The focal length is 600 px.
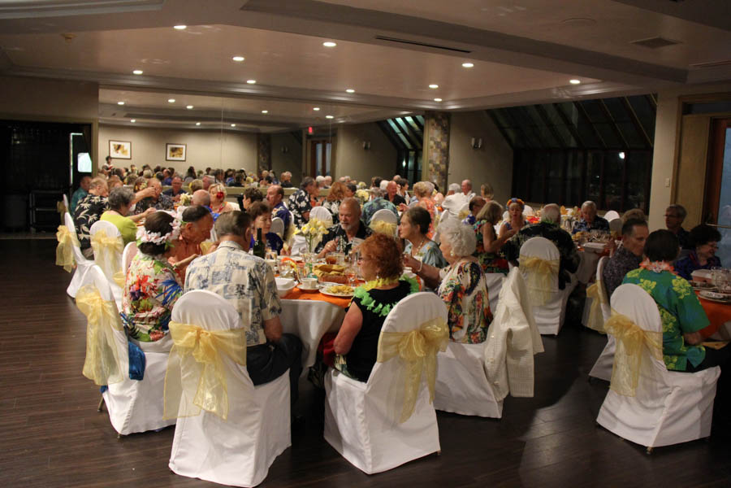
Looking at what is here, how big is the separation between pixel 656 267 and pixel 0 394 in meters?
4.16

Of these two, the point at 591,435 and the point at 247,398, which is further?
the point at 591,435

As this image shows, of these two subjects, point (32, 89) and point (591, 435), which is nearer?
point (591, 435)

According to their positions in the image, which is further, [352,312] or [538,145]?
[538,145]

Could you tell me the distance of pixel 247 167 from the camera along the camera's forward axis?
43.4 feet

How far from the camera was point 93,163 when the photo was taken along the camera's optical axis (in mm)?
11297

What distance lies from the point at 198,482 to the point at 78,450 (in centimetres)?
77

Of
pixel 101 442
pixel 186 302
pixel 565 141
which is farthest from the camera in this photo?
pixel 565 141

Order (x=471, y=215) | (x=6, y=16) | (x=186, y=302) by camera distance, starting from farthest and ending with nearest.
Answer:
1. (x=471, y=215)
2. (x=6, y=16)
3. (x=186, y=302)

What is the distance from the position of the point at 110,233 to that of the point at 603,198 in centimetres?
1131

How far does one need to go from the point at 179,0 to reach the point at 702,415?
486 cm

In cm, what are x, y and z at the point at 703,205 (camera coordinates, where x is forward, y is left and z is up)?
(936, -528, 60)

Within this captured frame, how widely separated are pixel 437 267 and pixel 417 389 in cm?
133

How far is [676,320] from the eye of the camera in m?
3.40

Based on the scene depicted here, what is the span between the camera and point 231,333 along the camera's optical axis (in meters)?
2.77

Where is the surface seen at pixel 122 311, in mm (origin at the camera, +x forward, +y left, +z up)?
(3395, 1378, -384)

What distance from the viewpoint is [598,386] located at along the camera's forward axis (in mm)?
4445

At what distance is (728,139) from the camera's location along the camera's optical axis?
9086 millimetres

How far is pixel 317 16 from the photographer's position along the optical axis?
19.0ft

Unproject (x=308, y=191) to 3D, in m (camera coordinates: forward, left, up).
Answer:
(7.62, 0.73, 0.67)

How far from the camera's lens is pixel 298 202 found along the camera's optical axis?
7.49m

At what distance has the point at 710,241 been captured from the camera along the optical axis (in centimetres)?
475

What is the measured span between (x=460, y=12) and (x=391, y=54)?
2501 mm
